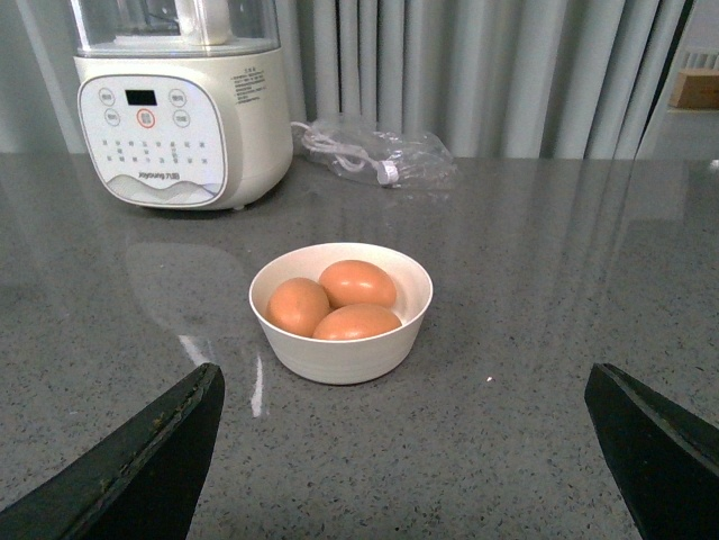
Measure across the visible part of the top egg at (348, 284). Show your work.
True size ≈ 5.3 cm
Endpoints: (319, 284), (394, 285)
Apparent size = √((394 - 319)² + (285 - 284)²) = 75 px
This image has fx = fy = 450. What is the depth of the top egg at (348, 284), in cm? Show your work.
Depth = focal length × true size / apparent size = 450 × 5.3 / 75 = 31.8 cm
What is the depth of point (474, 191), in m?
0.571
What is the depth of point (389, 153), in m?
0.593
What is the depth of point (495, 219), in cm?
49.9
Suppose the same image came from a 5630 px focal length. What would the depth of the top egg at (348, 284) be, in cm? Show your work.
Depth = focal length × true size / apparent size = 5630 × 5.3 / 75 = 397.9 cm
